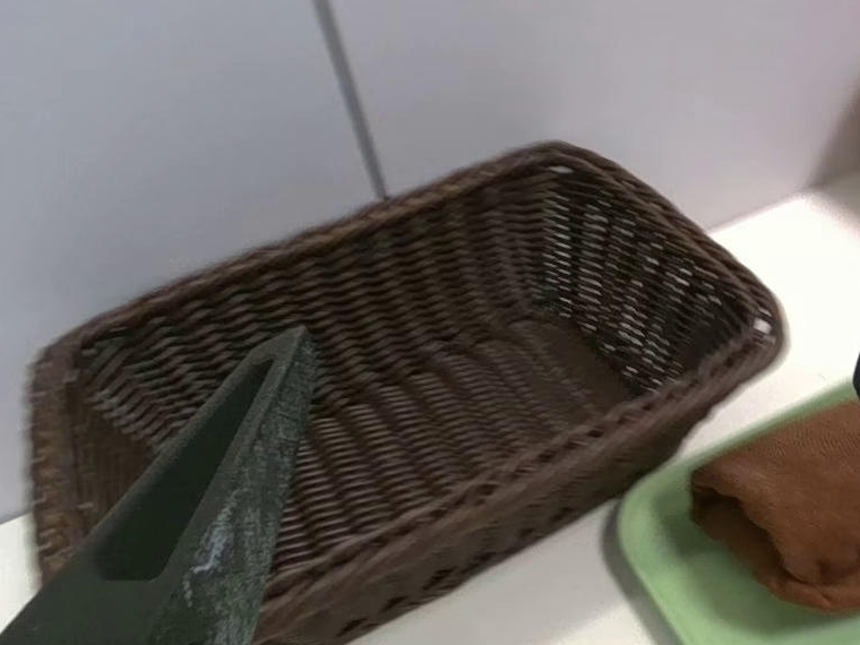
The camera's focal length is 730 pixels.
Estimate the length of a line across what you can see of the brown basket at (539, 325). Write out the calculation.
True size ≈ 18.7 cm
Edge pixels: (308, 232), (476, 571)
Size in the image = √((476 - 308)² + (571 - 232)²) = 378 px
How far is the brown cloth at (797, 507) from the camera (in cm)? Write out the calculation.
True size ≈ 7.4 cm
Edge pixels: (765, 434), (843, 611)
Size in the image = √((843 - 765)² + (611 - 434)²) = 193 px
Depth = focal length × true size / size in the image = 730 × 7.4 / 193 = 28.0 cm
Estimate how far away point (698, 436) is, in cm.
38.2
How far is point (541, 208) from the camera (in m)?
0.410
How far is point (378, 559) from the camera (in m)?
0.245
